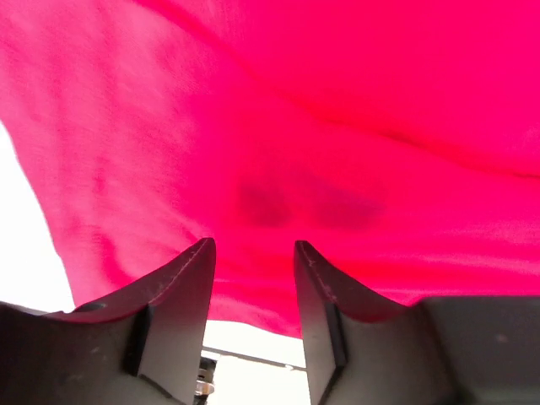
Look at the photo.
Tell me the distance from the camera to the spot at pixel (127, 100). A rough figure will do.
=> roughly 5 inches
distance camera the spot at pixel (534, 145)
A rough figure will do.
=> roughly 5 inches
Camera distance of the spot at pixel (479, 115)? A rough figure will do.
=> roughly 5 inches
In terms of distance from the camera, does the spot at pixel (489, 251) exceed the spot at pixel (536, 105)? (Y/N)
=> Y
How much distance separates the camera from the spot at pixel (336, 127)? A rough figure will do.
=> roughly 5 inches
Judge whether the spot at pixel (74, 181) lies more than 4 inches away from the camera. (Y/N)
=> Y
